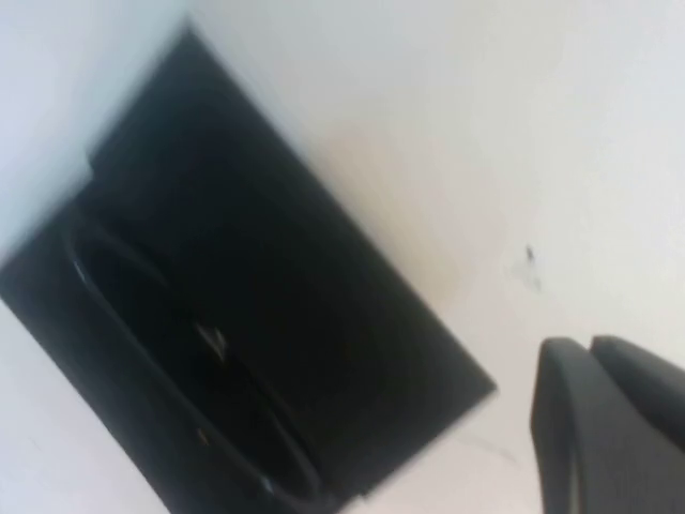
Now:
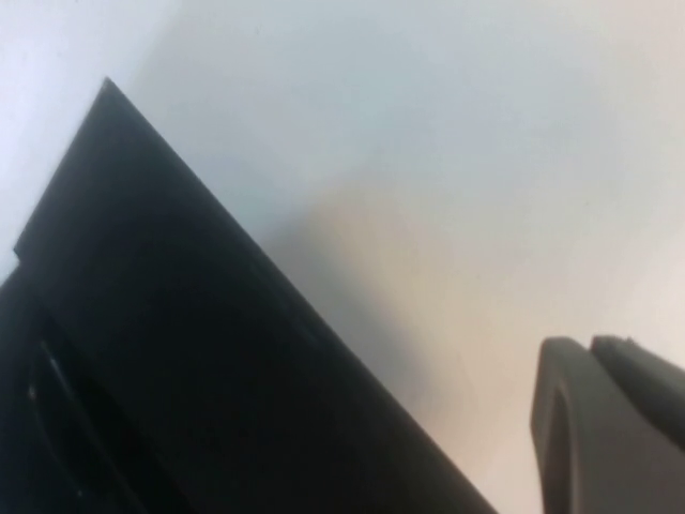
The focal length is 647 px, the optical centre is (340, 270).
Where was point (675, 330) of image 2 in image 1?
[573, 254]
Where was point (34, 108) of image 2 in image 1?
[88, 61]
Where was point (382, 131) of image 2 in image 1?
[382, 104]
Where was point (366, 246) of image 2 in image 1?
[364, 189]
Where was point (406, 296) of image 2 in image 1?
[392, 226]
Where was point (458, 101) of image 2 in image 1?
[439, 88]
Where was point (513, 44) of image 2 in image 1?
[480, 52]
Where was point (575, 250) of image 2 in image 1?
[511, 198]
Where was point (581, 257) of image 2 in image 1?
[515, 204]
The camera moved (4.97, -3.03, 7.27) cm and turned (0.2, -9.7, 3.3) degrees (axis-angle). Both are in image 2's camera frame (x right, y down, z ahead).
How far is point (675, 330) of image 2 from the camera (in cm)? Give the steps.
Same point in image 1: (573, 254)
Lens distortion: small
Corrected for the turn = (573, 254) rotated by (-0.2, 9.7, -3.3) degrees = (705, 237)
Shift in y = 237 - 330 = -93 px
Pixels from centre = 237 - 270 = -33 px
Depth = (focal length * move down - pixels from centre * move ahead) / shift = (647 * (-3.03) - (-33) * 7.27) / (-93) = (-1960.41 - (-239.91)) / (-93) = -1720.5 / (-93) = 18.5 cm
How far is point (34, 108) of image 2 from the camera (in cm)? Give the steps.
Same point in image 1: (88, 61)
Lens distortion: small
Corrected for the turn = (88, 61) rotated by (-0.2, 9.7, -3.3) degrees = (197, 85)
Shift in x = 197 - 34 = 163 px
Pixels from centre = 197 - 340 = -143 px
Depth = (focal length * move right - pixels from centre * move ahead) / shift = (647 * 4.97 - (-143) * 7.27) / 163 = (3215.59 - (-1039.61)) / 163 = 4255.2 / 163 = 26.1 cm
